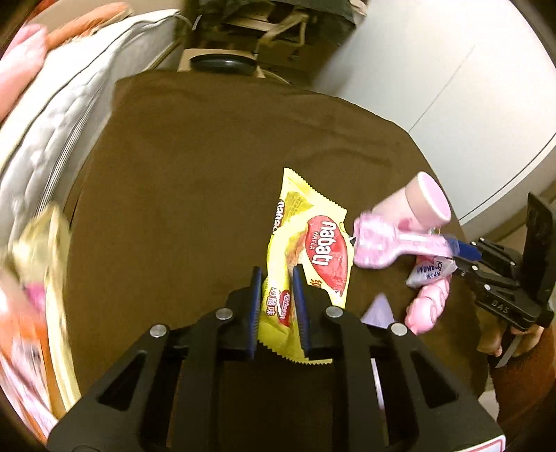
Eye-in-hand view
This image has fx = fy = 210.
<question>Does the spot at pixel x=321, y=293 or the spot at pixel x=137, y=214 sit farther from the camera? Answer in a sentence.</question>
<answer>For the spot at pixel x=321, y=293 versus the spot at pixel x=137, y=214, the deeper object is the spot at pixel x=137, y=214.</answer>
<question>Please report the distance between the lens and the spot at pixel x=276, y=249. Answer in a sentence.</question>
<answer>Seen from the camera, the spot at pixel x=276, y=249 lies at a depth of 12.4 cm.</answer>
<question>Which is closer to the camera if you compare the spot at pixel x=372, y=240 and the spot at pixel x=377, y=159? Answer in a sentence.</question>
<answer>From the camera's viewpoint, the closer of the spot at pixel x=372, y=240 and the spot at pixel x=377, y=159 is the spot at pixel x=372, y=240.</answer>
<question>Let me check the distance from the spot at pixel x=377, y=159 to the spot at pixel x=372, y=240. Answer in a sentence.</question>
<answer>The vector from the spot at pixel x=377, y=159 to the spot at pixel x=372, y=240 has a length of 14.3 cm.</answer>
